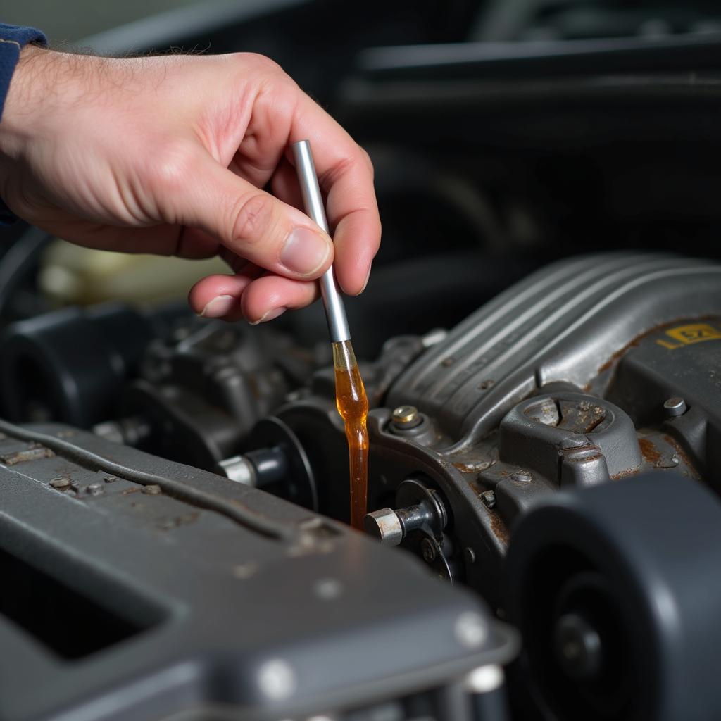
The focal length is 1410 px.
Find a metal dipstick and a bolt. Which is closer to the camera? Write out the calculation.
Metal dipstick: pixel (320, 220), depth ≈ 61.6 cm
Bolt: pixel (577, 647), depth ≈ 45.4 cm
Compare the depths: 45.4 < 61.6
Closer: bolt
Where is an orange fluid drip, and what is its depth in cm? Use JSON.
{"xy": [353, 425], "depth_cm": 59.6}
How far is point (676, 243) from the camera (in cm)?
80.8
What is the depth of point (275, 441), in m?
0.646
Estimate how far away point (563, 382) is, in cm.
59.4
